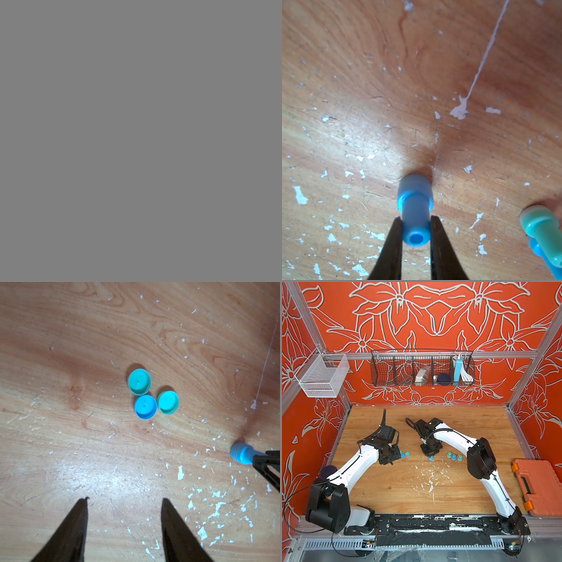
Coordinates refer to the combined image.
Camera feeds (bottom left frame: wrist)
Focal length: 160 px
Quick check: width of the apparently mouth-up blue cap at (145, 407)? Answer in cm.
Around 2.7 centimetres across.

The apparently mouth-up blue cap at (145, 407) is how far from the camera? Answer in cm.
18.3 centimetres, roughly.

